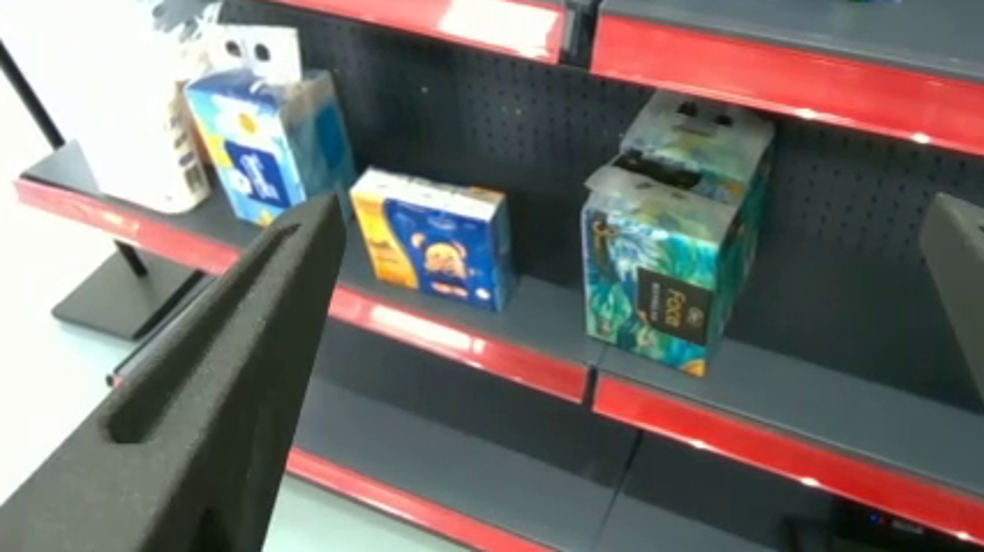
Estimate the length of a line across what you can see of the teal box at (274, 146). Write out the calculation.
Physical size ≈ 14.2 cm
Edge pixels: (216, 161), (344, 129)
Apparent size = √((344 - 216)² + (161 - 129)²) = 132 px
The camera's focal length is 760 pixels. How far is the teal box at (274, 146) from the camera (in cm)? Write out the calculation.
Distance = focal length · physical size / apparent size = 760 · 14.2 / 132 = 81.8 cm
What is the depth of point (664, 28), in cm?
48.9
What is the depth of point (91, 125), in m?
0.852
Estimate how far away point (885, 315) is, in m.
0.821
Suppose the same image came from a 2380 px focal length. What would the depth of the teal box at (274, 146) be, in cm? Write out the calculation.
Distance = focal length · physical size / apparent size = 2380 · 14.2 / 132 = 256.0 cm
